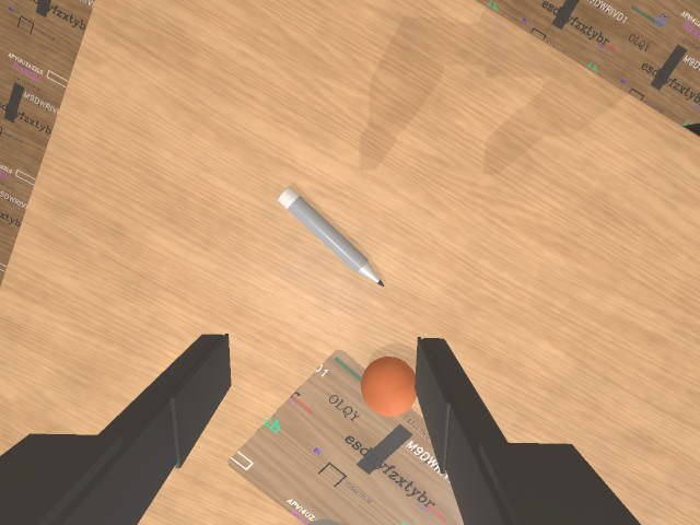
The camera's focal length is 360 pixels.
Prompt: Range to the ball at x=388, y=386 in centimetres?
Response: 33.5 cm

Prompt: I need the actual distance from the marker at x=327, y=234 to the spot at x=300, y=279, not the on-screen one. (in centimetres)
Response: 6.1 cm

Prompt: Estimate how far from the lens the marker at x=327, y=234 is. (in centimetres)
Response: 34.3 cm

Prompt: Any idea how far the ball at x=388, y=386 is from the spot at x=480, y=340 in centimetres?
Response: 11.4 cm

Prompt: Estimate the true distance between the spot at x=447, y=286 and the spot at x=483, y=164. (in centimetres)
Response: 12.2 cm

Prompt: how far between the spot at x=300, y=439 and the spot at x=494, y=212
(in centimetres)
Response: 32.4 cm

Prompt: Camera-to-spot at x=300, y=279 range in centimetres?
Response: 37.2 cm

